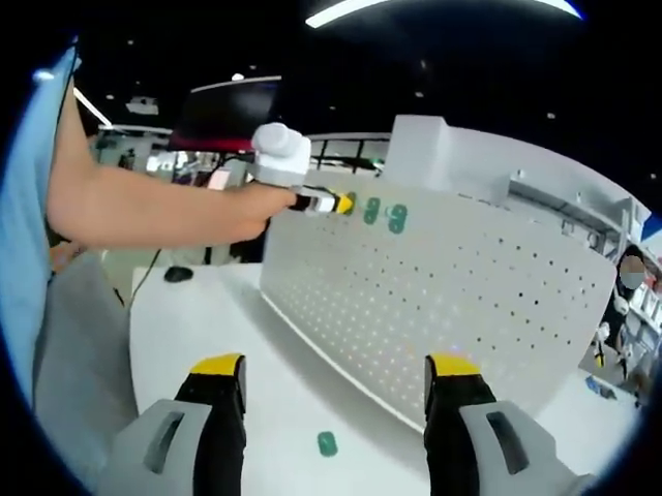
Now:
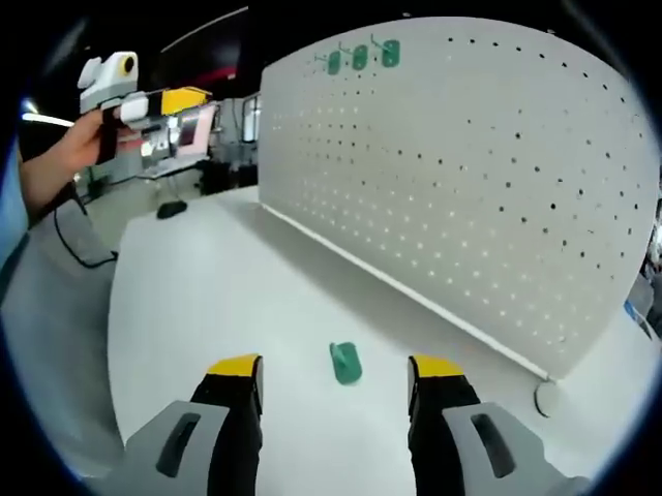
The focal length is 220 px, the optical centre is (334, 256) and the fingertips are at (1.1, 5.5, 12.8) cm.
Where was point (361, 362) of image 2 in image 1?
[337, 445]
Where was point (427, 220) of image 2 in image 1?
[408, 331]
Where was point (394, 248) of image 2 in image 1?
[373, 359]
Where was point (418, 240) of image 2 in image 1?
[397, 345]
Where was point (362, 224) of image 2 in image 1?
[351, 335]
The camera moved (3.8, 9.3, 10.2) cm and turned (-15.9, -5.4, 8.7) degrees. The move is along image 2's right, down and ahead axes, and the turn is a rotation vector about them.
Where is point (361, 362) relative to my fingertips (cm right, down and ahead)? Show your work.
In image 1: (337, 445)
Lens distortion: too large to triangulate
Depth ≈ 19.3 cm
Right of the camera ≈ 2.5 cm
Down from the camera ≈ 10.3 cm
Offset = (right, down, depth) - fingertips = (2.5, 10.3, 19.3) - (1.1, 5.5, 12.8) = (1.4, 4.8, 6.5) cm
Between the fingers? no
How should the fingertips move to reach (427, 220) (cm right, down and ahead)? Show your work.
In image 1: (408, 331)
Lens distortion: too large to triangulate
Depth ≈ 23.4 cm
Right of the camera ≈ 10.7 cm
Down from the camera ≈ -4.1 cm
Offset = (right, down, depth) - fingertips = (10.7, -4.1, 23.4) - (1.1, 5.5, 12.8) = (9.6, -9.6, 10.6) cm
Between the fingers? no
